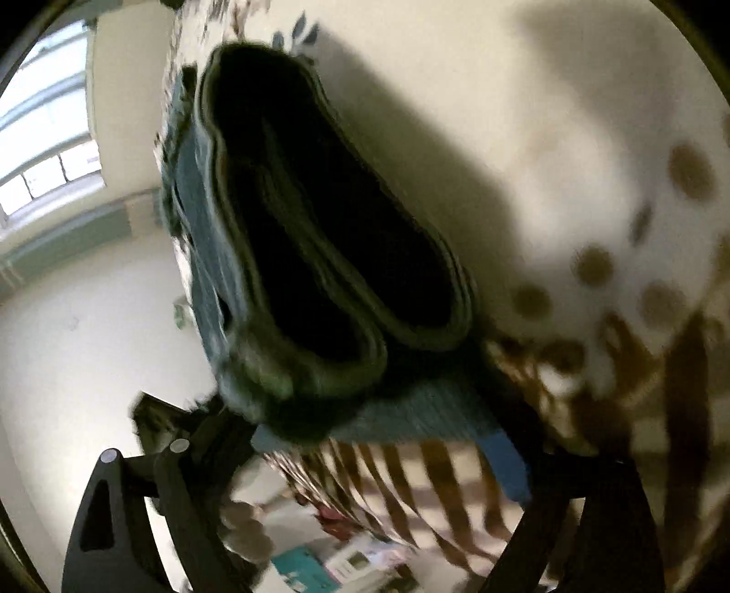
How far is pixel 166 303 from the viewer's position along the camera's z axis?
65.95 inches

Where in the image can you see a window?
(41, 137)

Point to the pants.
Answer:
(320, 256)
